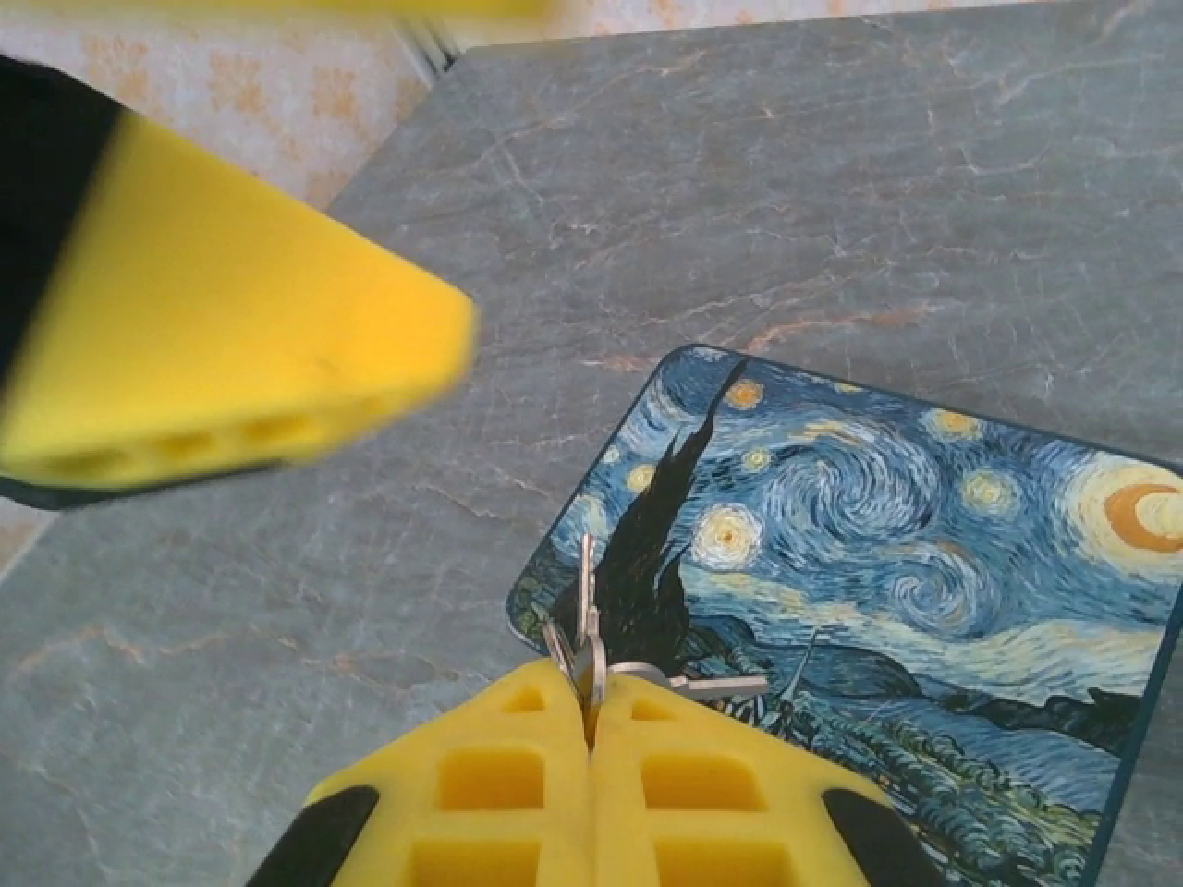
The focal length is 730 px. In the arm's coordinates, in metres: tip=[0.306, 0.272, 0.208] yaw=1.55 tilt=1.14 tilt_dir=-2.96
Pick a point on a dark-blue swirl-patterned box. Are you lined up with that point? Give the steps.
Dark-blue swirl-patterned box: at (906, 536)
Spot straight below the gripper: (831, 870)
Error right in the image ≈ 0.046 m
Error up in the image ≈ 0.074 m
Image right, in the arm's axes = (cos(yaw), sin(yaw)) = (cos(1.55), sin(1.55)) = (0.021, 1.000)
Image up, in the arm's axes = (-sin(yaw), cos(yaw)) = (-1.000, 0.021)
Move = error right * image right + error up * image up = 0.046 * (0.021, 1.000) + 0.074 * (-1.000, 0.021) = (-0.073, 0.048) m
Target = tip + move = (0.306, 0.272) + (-0.073, 0.048) = (0.233, 0.320) m
Distance to move = sqrt((-0.073)^2 + 0.048^2) = 0.087 m
Lined up (within 0.02 m)? 0.087 >= 0.02, so no
